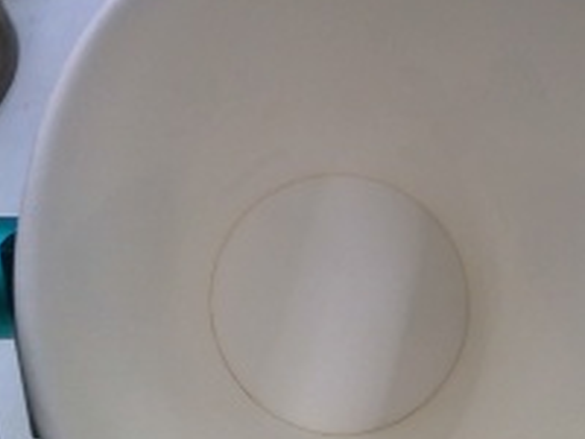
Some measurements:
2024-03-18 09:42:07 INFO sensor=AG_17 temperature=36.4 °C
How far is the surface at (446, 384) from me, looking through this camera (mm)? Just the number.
100
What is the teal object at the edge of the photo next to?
It is next to the large pale rounded object.
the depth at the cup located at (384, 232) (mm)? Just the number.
110
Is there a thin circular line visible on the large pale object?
Yes, a thin circular line is visible on it.
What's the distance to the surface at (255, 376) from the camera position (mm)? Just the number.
101
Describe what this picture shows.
A close-up of a large, pale, rounded object with a thin brownish ring on it, with parts of a teal object and a dark object at the left edge.
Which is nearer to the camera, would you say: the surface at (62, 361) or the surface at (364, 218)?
surface at (62, 361)
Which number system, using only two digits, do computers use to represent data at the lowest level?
Binary
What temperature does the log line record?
The log line records a temperature of 36.4 °C.
